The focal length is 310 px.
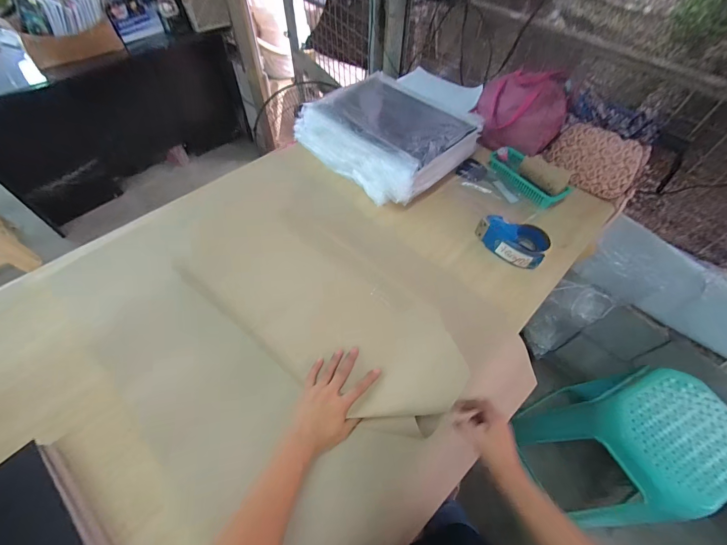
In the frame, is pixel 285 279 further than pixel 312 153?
No

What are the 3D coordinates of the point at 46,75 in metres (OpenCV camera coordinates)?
(-1.698, -1.054, 1.674)

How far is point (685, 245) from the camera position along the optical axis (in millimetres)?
1076

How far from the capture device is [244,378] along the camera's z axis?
0.711 metres

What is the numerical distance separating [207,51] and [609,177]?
251.6cm

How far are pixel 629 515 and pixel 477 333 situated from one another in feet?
2.398

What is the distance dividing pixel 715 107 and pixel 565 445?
55.73 inches

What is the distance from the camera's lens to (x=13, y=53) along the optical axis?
1.733 metres

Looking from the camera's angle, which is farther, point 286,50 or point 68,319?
point 286,50

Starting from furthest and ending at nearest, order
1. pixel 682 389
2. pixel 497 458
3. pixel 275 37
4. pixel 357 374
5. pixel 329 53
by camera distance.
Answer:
pixel 275 37, pixel 329 53, pixel 682 389, pixel 357 374, pixel 497 458

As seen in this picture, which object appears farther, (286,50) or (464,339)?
(286,50)

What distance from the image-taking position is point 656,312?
1.078m

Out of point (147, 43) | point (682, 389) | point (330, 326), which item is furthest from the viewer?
point (147, 43)

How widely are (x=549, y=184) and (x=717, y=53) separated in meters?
0.766

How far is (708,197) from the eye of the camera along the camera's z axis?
3.093 ft

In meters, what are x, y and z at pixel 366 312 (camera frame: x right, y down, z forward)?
(0.006, 0.080, 0.622)

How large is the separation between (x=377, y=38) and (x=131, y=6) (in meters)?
1.600

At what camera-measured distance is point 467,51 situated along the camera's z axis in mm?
1029

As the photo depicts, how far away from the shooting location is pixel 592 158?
2.846ft

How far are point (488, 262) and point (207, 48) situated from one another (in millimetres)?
2462

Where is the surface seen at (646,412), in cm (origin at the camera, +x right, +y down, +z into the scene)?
(76.2, 37.7, 84.3)

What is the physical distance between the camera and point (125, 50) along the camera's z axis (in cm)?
187.3

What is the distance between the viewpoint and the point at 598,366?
1404 mm
